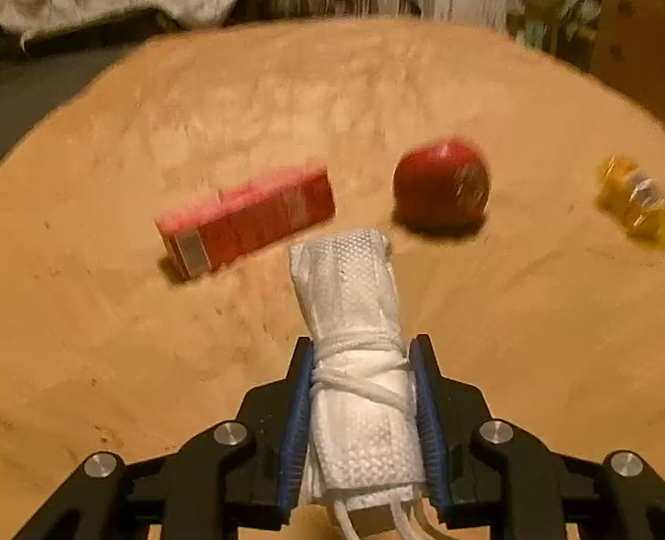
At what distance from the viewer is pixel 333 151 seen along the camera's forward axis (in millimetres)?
451

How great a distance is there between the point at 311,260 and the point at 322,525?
131mm

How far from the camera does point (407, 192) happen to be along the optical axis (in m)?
0.310

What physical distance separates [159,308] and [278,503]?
0.238m

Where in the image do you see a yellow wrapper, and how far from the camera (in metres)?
(639, 205), 0.298 metres

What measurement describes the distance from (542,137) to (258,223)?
15.11 inches

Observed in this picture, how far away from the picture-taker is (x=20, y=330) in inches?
10.23

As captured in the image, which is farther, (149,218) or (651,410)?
(149,218)

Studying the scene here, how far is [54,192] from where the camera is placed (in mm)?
413

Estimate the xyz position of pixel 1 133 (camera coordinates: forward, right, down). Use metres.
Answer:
(0.603, -0.625, -0.241)

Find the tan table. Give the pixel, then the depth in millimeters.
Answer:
[8,381], 224 millimeters

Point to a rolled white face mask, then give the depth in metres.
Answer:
(353,339), 0.099 metres

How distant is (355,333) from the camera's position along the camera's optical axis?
0.101 m

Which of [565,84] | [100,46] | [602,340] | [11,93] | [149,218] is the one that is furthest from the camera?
[100,46]

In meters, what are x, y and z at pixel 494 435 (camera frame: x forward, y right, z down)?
(0.073, 0.030, 0.032)

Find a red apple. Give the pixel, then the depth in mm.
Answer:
(443, 185), 295 mm

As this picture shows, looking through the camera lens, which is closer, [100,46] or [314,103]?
[314,103]

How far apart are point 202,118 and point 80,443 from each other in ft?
1.514

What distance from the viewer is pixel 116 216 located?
36.8cm

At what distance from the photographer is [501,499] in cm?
6.0

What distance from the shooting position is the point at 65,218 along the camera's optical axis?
37.2cm

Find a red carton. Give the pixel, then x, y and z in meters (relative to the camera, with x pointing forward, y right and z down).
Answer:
[248,223], at (0.301, -0.059, -0.032)
